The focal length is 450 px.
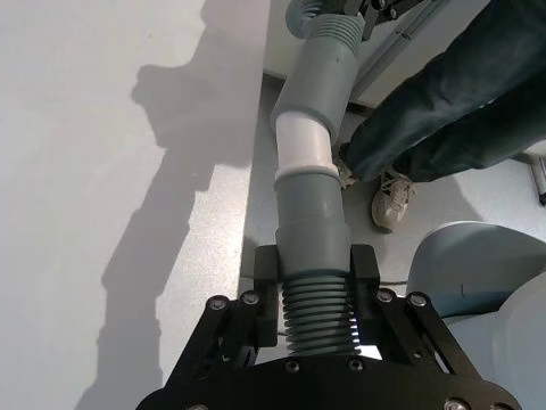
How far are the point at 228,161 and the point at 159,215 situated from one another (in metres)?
0.06

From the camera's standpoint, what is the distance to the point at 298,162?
0.594 feet

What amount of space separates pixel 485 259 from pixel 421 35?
96.7 cm

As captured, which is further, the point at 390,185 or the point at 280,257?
the point at 390,185

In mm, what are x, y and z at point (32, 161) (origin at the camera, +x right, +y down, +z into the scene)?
(-127, -23, 243)

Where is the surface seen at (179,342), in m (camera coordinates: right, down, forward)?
(-0.049, 0.072, 0.236)

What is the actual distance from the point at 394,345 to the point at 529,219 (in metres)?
2.03

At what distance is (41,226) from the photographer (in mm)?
233

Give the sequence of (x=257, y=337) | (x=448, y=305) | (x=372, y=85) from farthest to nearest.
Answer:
(x=372, y=85) → (x=448, y=305) → (x=257, y=337)

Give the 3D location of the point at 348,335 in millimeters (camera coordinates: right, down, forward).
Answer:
(26, 45, 154)

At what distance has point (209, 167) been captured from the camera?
0.951 feet

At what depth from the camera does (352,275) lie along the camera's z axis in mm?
161

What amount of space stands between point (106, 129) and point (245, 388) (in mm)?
203

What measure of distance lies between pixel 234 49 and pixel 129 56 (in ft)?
0.26

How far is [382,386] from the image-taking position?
105 millimetres

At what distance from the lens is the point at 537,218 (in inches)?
74.42

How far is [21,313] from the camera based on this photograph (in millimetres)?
212

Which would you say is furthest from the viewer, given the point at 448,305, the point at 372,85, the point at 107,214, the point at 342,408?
the point at 372,85

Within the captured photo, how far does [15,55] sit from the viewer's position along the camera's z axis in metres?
0.26

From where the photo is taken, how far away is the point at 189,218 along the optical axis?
271 millimetres

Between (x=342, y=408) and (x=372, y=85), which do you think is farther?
(x=372, y=85)

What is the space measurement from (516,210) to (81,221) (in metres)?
1.97

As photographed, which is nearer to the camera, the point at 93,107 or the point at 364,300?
the point at 364,300
